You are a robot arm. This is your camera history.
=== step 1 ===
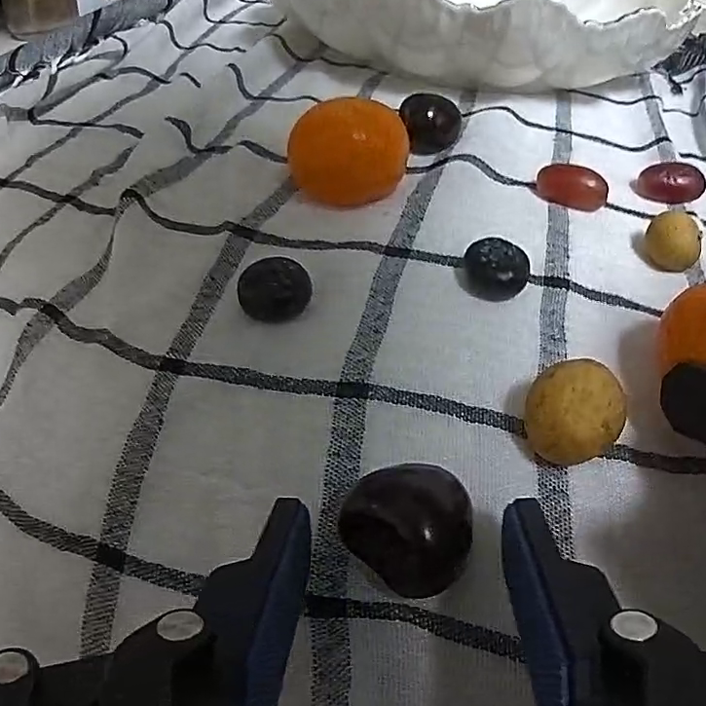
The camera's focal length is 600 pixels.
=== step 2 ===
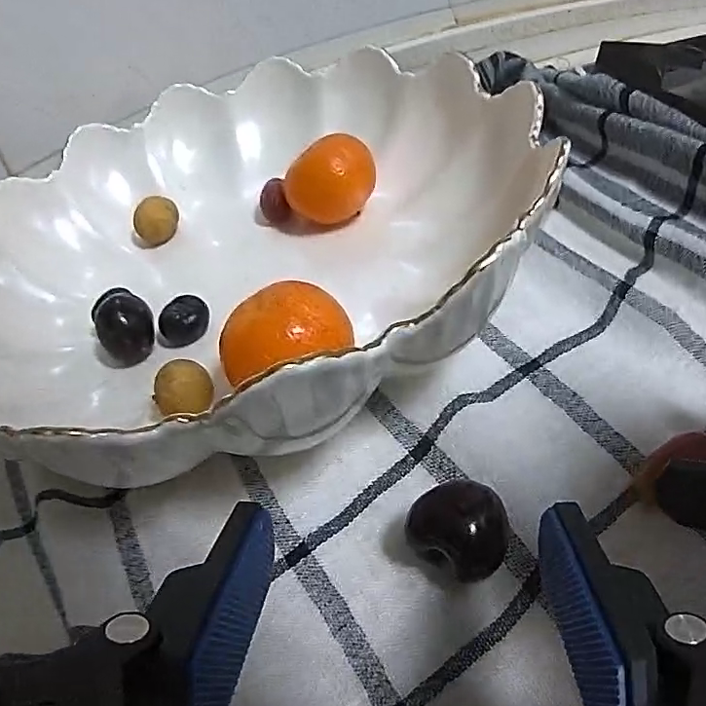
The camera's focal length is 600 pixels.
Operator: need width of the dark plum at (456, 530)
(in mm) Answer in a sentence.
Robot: A grasp on the dark plum at (456, 530) requires a jaw opening of about 29 mm.
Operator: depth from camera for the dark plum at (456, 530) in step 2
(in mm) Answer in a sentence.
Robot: The dark plum at (456, 530) in step 2 appears at a camera distance of 153 mm.
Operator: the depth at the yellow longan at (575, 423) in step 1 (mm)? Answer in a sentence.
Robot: The camera is separated from the yellow longan at (575, 423) in step 1 by 139 mm.
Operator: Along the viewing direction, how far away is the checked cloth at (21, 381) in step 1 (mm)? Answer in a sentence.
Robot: The camera's distance to the checked cloth at (21, 381) in step 1 comes out to 151 mm.
